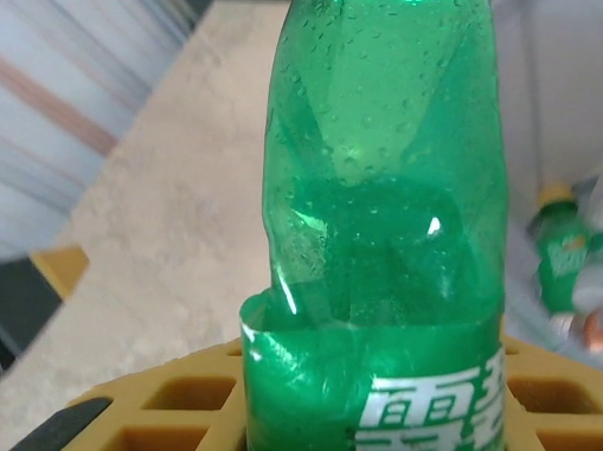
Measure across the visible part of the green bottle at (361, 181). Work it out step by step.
Real size ≈ 3.6 cm
Endpoints: (263, 180), (506, 184)
Size in pixels = sqrt((506 - 263)^2 + (184 - 180)^2) = 243 px
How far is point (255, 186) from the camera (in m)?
0.578
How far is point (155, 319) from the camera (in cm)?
52.9
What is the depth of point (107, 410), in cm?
6.1
